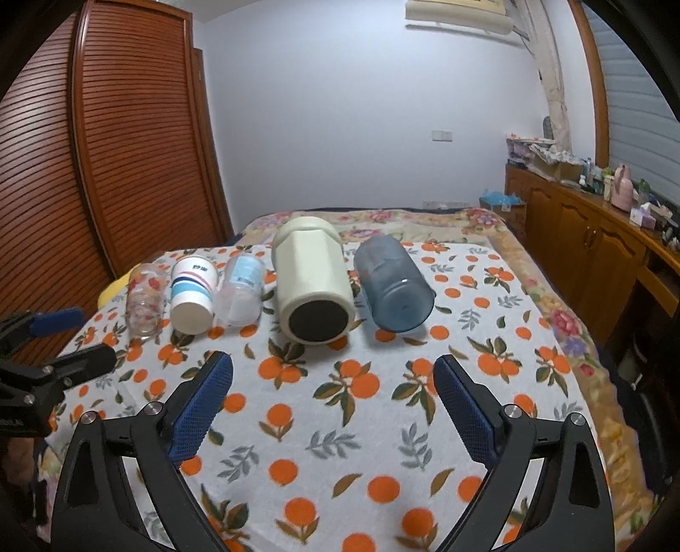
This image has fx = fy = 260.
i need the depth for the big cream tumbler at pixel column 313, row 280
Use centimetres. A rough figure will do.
22 cm
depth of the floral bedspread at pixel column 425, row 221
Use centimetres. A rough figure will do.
124 cm
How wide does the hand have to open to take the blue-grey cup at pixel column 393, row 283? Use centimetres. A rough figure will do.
6 cm
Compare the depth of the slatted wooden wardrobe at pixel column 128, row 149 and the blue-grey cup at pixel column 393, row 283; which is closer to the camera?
the blue-grey cup
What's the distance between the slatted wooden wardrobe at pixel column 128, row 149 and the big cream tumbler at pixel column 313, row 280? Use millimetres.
1016 mm
